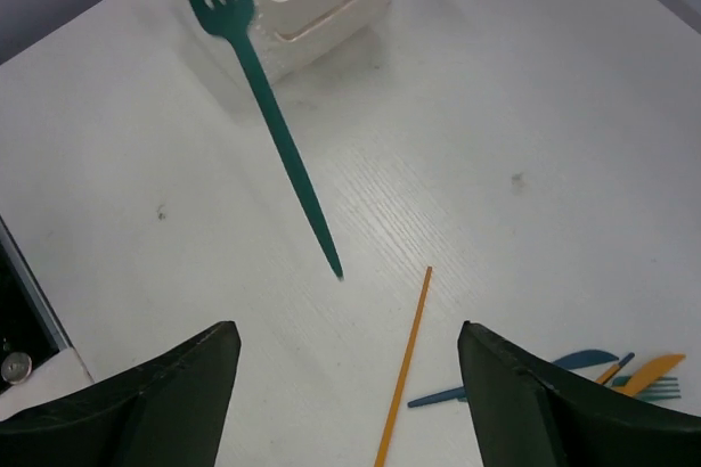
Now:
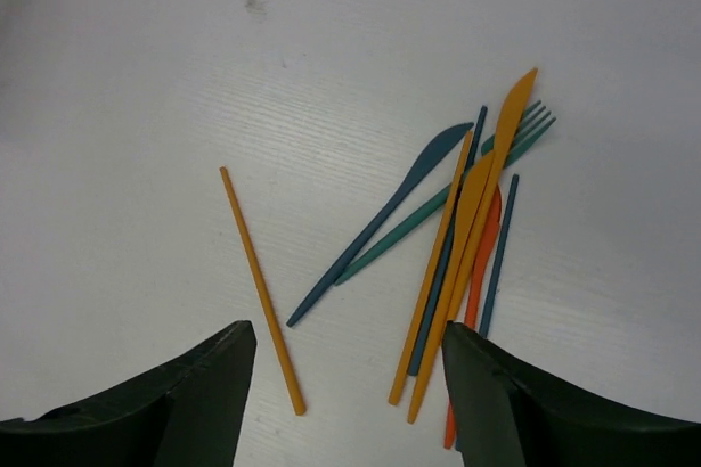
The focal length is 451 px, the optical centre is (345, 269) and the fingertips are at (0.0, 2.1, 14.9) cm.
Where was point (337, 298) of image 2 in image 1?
[454, 410]
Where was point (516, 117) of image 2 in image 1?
[654, 376]
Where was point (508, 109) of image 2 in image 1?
[651, 367]
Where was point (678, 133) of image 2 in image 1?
out of view
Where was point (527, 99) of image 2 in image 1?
[667, 370]
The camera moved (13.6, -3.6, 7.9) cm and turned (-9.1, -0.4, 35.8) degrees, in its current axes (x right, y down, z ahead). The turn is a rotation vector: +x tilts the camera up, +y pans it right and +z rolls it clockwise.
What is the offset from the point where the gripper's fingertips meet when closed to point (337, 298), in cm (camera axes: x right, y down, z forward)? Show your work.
In image 1: (454, 410)
Lens distortion: small
Without the rotation = (454, 410) rotated by (9.1, 0.4, -35.8) degrees = (494, 251)
Parallax in x = 494 - 337 = 157 px
Pixels from centre = 494 - 345 = 149 px
Depth = (focal length · move right - pixels from centre · move ahead) / parallax = (451 · 13.6 - 149 · 7.9) / 157 = (6133.6 - 1177.1) / 157 = 4956.5 / 157 = 31.6 cm
Right of the camera = (x - centre x) · depth / focal length = (337 - 345) · 31.6 / 451 = -0.6 cm
Down from the camera = (y - centre y) · depth / focal length = (298 - 269) · 31.6 / 451 = 2.0 cm
Offset = (right, down, depth) - fingertips = (-0.6, 2.0, 31.6) - (0.0, 2.1, 14.9) = (-0.6, -0.1, 16.7) cm
Between the fingers? no
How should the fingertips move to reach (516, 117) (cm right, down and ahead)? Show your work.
In image 1: (654, 376)
Lens distortion: small
Without the rotation = (654, 376) rotated by (9.1, 0.4, -35.8) degrees = (644, 105)
Parallax in x = 644 - 516 = 128 px
Pixels from centre = 644 - 345 = 299 px
Depth = (focal length · move right - pixels from centre · move ahead) / parallax = (451 · 13.6 - 299 · 7.9) / 128 = (6133.6 - 2362.1) / 128 = 3771.5 / 128 = 29.5 cm
Right of the camera = (x - centre x) · depth / focal length = (516 - 345) · 29.5 / 451 = 11.2 cm
Down from the camera = (y - centre y) · depth / focal length = (117 - 269) · 29.5 / 451 = -9.9 cm
Offset = (right, down, depth) - fingertips = (11.2, -9.9, 29.5) - (0.0, 2.1, 14.9) = (11.2, -12.0, 14.6) cm
Between the fingers? no
